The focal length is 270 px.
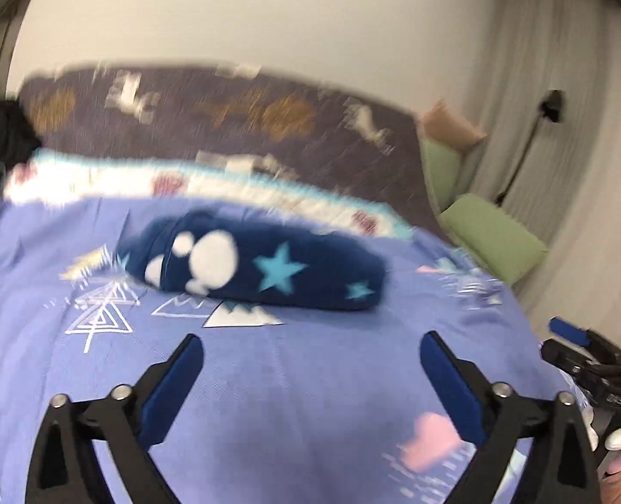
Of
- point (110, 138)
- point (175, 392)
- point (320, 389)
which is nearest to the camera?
point (175, 392)

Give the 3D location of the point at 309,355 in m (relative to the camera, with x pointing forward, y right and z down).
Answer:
(0.230, -0.001, 0.095)

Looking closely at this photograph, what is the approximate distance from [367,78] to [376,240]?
92.9 cm

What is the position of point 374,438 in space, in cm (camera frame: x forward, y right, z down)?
(16.6, 5.0, 14.5)

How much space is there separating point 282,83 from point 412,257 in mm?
832

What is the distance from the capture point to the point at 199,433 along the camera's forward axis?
0.451 feet

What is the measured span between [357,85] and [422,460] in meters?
1.335

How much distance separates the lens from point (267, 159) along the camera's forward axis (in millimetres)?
799

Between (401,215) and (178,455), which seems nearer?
(178,455)

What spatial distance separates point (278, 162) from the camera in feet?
2.695

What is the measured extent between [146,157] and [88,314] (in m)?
0.619

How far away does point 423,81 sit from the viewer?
114.7 cm

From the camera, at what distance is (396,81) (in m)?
1.111

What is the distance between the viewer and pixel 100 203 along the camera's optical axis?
16.48 inches

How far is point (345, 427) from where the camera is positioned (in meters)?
0.172

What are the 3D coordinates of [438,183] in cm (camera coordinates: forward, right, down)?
(123.7, 65.9, -36.2)

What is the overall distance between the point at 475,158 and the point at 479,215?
442 mm

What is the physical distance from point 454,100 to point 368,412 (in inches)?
68.11

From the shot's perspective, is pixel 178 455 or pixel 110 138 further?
pixel 110 138

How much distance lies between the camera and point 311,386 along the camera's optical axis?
20.0cm

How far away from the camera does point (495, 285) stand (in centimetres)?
44.1

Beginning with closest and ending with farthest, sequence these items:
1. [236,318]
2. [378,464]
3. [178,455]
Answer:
1. [178,455]
2. [378,464]
3. [236,318]

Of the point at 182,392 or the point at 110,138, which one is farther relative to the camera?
the point at 110,138
